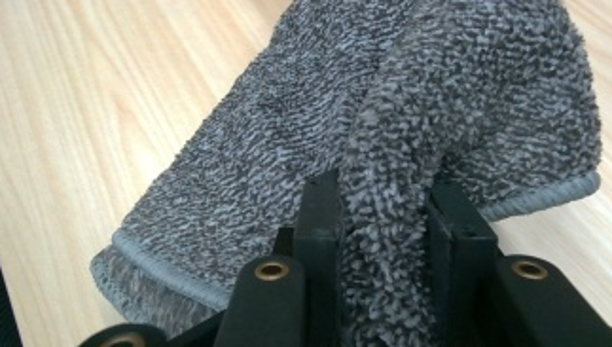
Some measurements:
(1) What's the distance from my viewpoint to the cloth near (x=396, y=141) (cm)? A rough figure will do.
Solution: about 8 centimetres
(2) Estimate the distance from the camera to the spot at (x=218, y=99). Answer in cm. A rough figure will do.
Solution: about 19 centimetres
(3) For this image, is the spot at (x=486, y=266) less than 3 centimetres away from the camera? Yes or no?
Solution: no
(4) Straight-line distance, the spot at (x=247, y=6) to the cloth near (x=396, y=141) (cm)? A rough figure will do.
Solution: about 15 centimetres
